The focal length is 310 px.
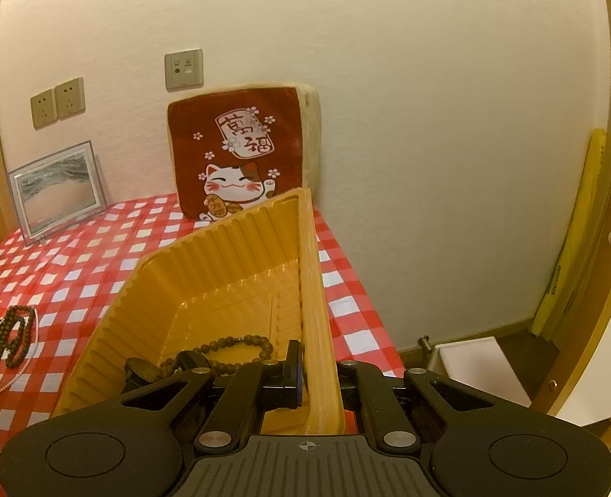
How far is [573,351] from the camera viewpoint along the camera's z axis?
0.268m

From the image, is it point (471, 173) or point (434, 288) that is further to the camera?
point (434, 288)

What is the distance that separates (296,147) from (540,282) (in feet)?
4.353

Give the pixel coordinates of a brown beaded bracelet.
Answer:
(240, 346)

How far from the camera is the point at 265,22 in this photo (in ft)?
1.844

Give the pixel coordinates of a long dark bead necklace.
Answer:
(6, 340)

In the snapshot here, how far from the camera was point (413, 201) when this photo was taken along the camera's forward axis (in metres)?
0.848

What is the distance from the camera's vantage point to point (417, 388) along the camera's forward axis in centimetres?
7.3

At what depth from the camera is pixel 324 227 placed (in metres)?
0.508

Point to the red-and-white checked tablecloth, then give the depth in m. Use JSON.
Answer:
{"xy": [71, 271], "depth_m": 0.414}

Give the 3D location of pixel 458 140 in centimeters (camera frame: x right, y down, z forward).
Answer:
(42.8, -31.3, 77.6)

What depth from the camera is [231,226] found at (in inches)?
12.57

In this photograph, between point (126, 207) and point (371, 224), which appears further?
point (371, 224)

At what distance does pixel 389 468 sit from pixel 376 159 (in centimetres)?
79.3

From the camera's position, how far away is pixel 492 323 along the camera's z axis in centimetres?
120.5

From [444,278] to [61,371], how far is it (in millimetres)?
1071

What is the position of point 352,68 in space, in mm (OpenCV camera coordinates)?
(109, -427, 648)

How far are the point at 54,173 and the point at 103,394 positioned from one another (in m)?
0.604

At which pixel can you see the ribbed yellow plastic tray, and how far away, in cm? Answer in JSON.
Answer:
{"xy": [207, 276], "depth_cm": 33.7}

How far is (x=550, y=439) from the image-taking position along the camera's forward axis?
0.138 feet

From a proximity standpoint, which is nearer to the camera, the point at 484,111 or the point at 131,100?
the point at 131,100
